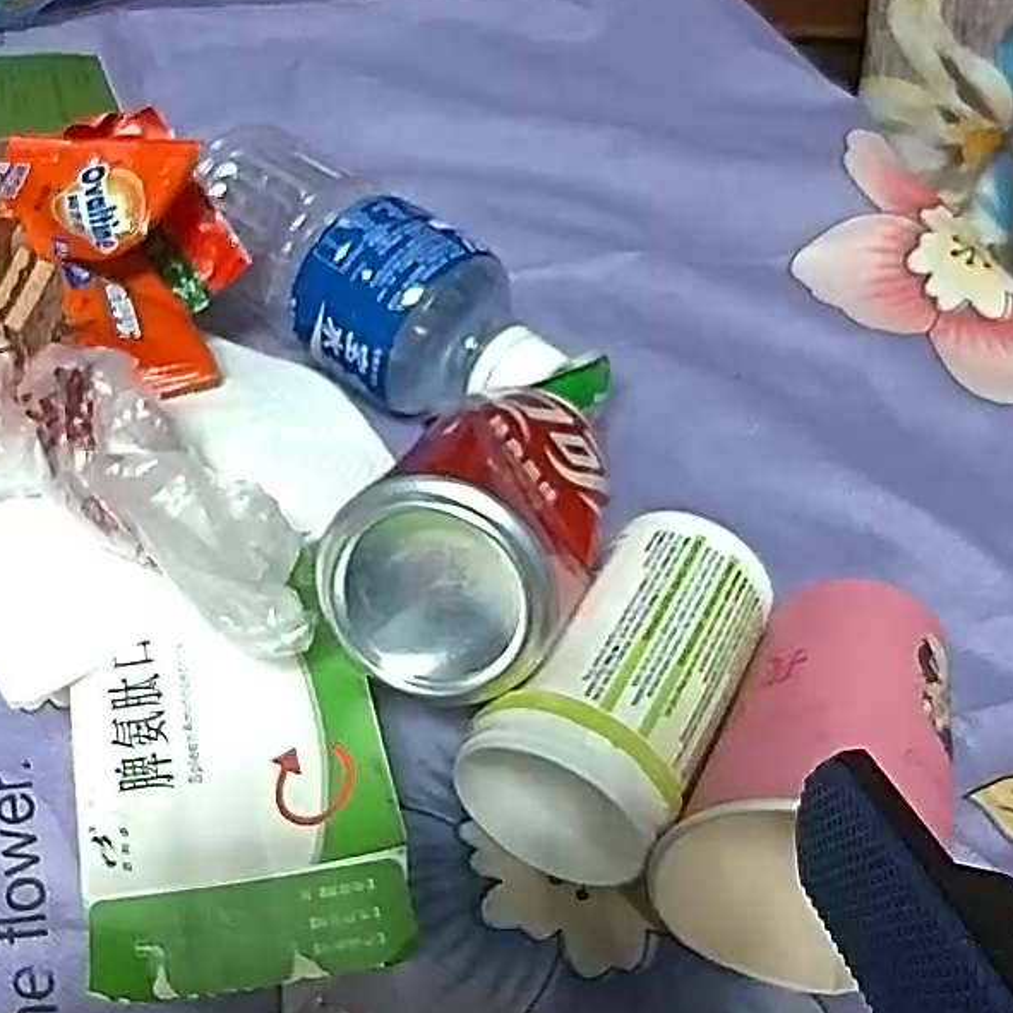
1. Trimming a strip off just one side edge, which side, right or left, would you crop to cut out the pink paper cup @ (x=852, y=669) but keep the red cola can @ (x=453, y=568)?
Right.
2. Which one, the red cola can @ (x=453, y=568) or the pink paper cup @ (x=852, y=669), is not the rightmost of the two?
The red cola can.
